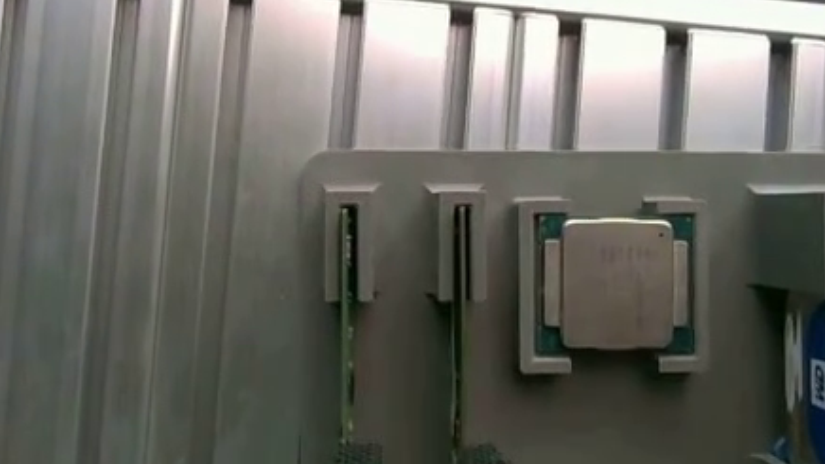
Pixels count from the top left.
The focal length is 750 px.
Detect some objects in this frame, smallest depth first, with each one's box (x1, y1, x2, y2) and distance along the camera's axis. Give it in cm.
1. green RAM stick: [339, 206, 356, 443], 23.2 cm
2. green RAM stick: [450, 206, 469, 453], 24.0 cm

